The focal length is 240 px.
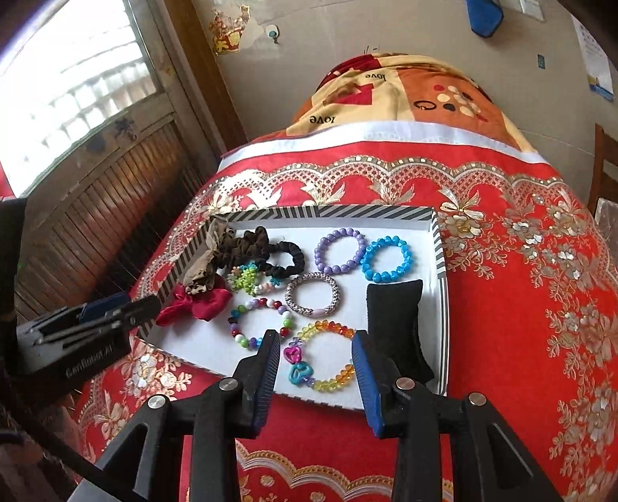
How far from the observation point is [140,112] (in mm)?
445

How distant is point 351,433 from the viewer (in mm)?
153

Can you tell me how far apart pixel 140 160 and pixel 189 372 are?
0.535m

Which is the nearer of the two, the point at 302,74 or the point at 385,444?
the point at 385,444

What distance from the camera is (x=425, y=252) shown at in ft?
0.857

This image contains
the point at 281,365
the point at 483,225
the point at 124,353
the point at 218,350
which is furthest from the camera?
the point at 483,225

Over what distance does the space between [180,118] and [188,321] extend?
0.615 meters

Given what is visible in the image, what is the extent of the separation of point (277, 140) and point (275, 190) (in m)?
0.140

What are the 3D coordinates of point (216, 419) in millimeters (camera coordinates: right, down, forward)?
(-28, 49, 56)

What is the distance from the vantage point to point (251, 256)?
314 mm

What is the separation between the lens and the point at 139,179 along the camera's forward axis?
0.488 m

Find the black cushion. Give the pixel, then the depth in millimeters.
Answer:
[395, 324], 182 millimeters

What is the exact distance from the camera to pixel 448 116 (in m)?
0.366

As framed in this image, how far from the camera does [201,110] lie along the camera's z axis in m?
0.636

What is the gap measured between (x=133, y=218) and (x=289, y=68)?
61.1cm

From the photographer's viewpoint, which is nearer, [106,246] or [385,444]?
[385,444]

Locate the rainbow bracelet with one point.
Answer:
(330,355)

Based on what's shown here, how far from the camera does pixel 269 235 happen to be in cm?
35.2

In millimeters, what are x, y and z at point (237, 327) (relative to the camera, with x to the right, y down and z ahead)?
(-78, 82, 249)
